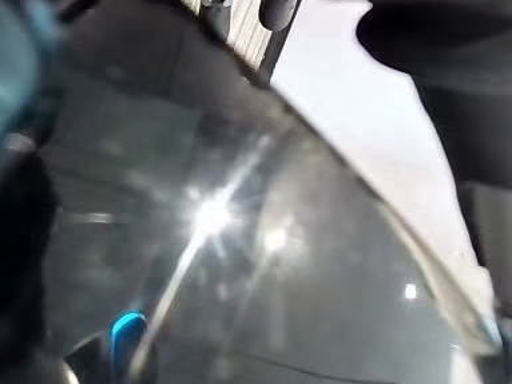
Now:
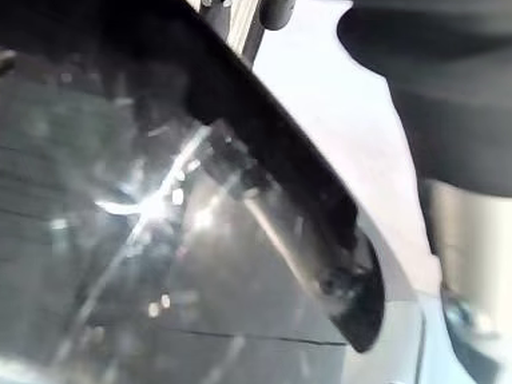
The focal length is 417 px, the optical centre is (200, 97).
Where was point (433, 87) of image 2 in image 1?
on the gripper
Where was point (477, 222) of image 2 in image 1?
on the gripper
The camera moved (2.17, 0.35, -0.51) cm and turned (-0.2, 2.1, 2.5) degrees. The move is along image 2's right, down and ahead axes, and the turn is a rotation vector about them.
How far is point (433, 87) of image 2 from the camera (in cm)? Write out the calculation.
In image 1: it moves with the camera, so can't triangulate
Estimated depth: about 5.9 cm
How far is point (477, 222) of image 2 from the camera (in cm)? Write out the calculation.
In image 1: it moves with the camera, so can't triangulate
Estimated depth: about 6.7 cm
